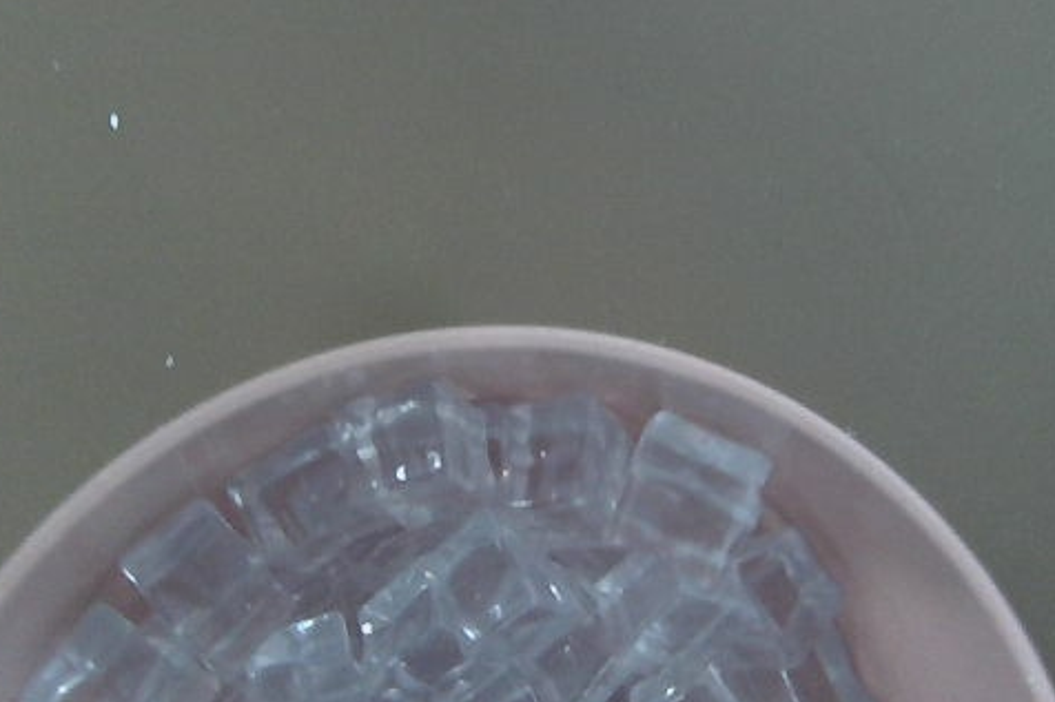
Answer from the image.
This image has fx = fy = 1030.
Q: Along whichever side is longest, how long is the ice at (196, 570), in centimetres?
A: 3.0
